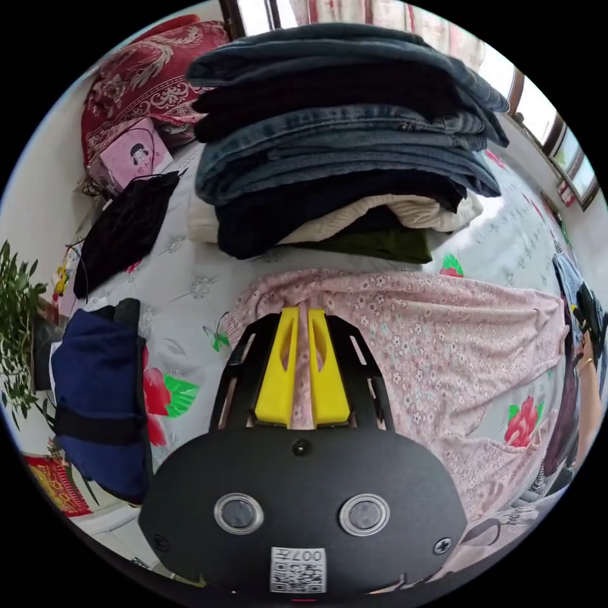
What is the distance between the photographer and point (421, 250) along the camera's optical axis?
216 millimetres

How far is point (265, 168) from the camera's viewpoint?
0.398ft

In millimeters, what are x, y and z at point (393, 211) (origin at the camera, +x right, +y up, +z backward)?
(114, 128, -198)

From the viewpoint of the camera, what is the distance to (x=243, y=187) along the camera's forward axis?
0.13 metres

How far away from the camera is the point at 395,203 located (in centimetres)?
18.5

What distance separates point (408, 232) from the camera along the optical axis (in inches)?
8.63

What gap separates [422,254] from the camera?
21.6 cm

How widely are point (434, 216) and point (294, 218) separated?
0.617 feet

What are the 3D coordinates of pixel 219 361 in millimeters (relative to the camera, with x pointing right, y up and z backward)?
(-109, -66, -201)

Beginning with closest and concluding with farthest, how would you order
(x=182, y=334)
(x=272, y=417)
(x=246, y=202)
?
1. (x=272, y=417)
2. (x=246, y=202)
3. (x=182, y=334)

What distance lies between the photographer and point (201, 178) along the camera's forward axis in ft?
0.37

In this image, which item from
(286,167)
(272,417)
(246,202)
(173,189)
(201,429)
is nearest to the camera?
(272,417)

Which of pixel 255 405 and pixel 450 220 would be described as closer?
pixel 255 405

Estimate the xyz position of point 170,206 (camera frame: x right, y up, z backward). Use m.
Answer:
(-0.300, 0.225, -0.285)

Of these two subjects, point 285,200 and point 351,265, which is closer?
point 285,200

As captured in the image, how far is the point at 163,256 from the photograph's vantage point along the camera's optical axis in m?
0.25

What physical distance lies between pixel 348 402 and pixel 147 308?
12.63 inches

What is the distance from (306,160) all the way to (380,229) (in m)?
0.15

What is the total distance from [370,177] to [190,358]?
295mm

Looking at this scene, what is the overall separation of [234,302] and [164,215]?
28.3 centimetres

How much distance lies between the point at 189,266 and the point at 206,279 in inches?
1.75

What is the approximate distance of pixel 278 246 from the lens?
0.24 metres

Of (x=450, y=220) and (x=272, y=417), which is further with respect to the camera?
(x=450, y=220)
